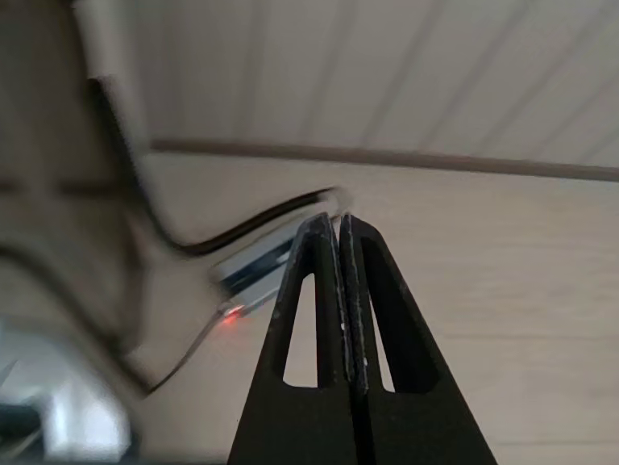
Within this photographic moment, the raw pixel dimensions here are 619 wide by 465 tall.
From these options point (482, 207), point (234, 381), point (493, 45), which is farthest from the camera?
point (482, 207)

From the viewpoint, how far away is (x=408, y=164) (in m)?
1.204

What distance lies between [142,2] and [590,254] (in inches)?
39.28

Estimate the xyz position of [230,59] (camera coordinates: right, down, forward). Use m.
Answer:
(-0.134, -0.291, 0.876)

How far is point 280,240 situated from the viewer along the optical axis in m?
1.080

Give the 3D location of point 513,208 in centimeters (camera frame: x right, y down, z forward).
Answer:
(44.2, -5.1, 114.6)

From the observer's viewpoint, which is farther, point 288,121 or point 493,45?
point 288,121

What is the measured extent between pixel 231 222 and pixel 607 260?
802mm

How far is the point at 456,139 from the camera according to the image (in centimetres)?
112.0

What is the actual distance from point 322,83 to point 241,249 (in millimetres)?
370

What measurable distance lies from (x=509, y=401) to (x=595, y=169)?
23.30 inches

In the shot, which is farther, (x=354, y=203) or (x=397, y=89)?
(x=354, y=203)

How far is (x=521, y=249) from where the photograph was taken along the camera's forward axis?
112.5 cm

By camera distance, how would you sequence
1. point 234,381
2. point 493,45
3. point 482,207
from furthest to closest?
point 482,207
point 234,381
point 493,45

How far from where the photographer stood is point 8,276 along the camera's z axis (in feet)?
3.368

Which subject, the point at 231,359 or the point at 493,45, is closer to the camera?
the point at 493,45

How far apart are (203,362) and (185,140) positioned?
46.7cm

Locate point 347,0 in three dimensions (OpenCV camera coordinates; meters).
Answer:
(0.054, -0.337, 0.766)

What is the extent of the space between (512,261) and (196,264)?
66.2cm

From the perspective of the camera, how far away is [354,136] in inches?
43.38

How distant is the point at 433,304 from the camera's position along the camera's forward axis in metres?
1.034

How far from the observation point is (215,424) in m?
0.951

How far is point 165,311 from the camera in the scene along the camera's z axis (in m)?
1.016
